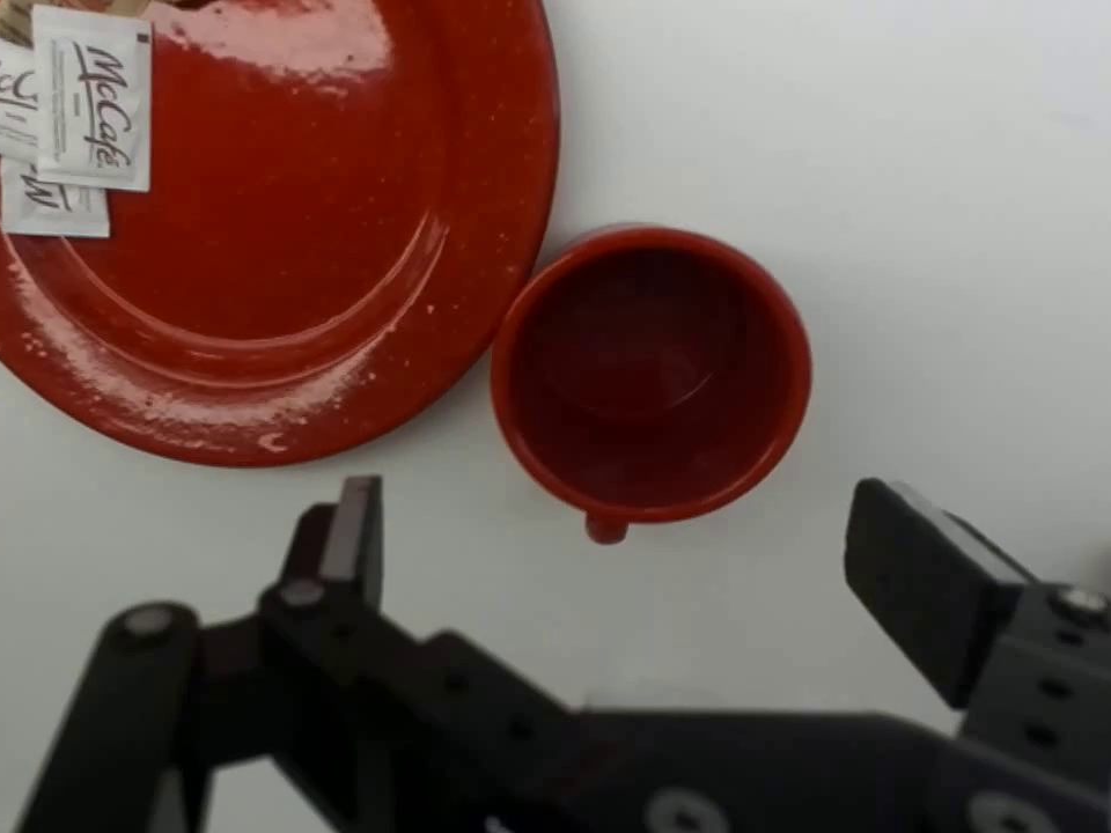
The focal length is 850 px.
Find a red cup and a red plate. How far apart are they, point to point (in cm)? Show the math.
Red cup: pixel (653, 348), depth: about 32.7 cm
Red plate: pixel (242, 333), depth: about 35.2 cm
Gap across the image: about 16.5 cm
Depth gap = 35.2 - 32.7 = 2.5 cm
Distance = sqrt(gap across the image^2 + depth gap^2) = sqrt(16.5^2 + 2.5^2) = 16.7 cm
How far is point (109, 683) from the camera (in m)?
0.095
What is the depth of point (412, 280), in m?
0.330
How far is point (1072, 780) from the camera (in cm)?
7.9
